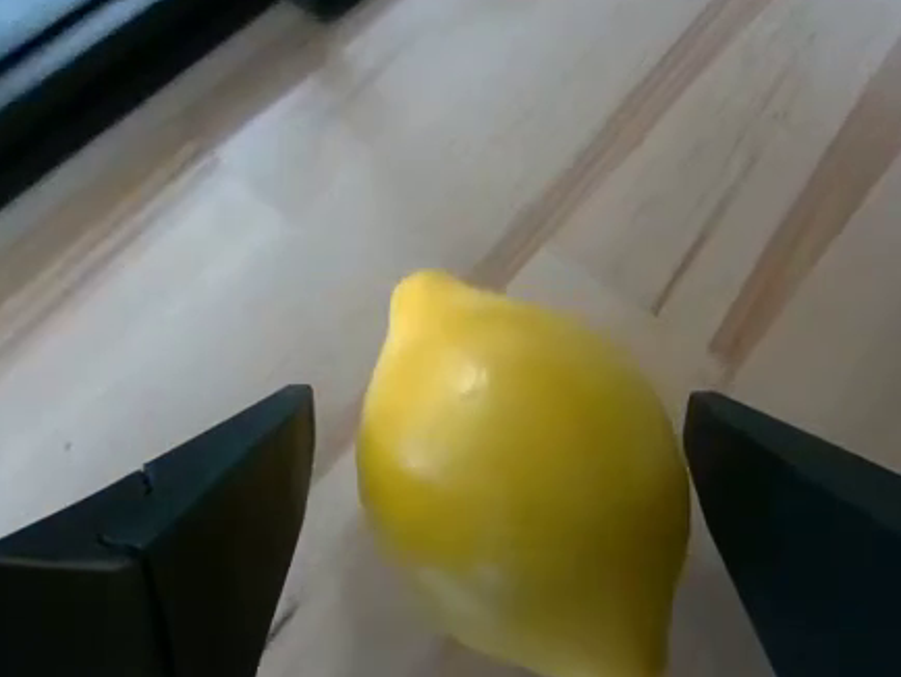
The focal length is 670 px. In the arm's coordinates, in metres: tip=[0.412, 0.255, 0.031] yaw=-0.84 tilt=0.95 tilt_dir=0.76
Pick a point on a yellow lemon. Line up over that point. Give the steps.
Yellow lemon: at (526, 486)
Where the gripper would land: (507, 433)
Offset right in the image ≈ 0.001 m
Offset up in the image ≈ -0.017 m
Image right, in the arm's axes = (cos(yaw), sin(yaw)) = (cos(-0.84), sin(-0.84)) = (0.667, -0.745)
Image up, in the arm's axes = (-sin(yaw), cos(yaw)) = (0.745, 0.667)
Move = offset right × image right + offset up × image up = 0.001 × (0.667, -0.745) + (-0.017) × (0.745, 0.667) = (-0.012, -0.012) m
Goal = tip + move = (0.412, 0.255) + (-0.012, -0.012) = (0.400, 0.243) m
Distance to move = √((-0.012)² + (-0.012)²) = 0.017 m
Lined up before moving (within 0.02 m)? 0.017 < 0.02, so yes
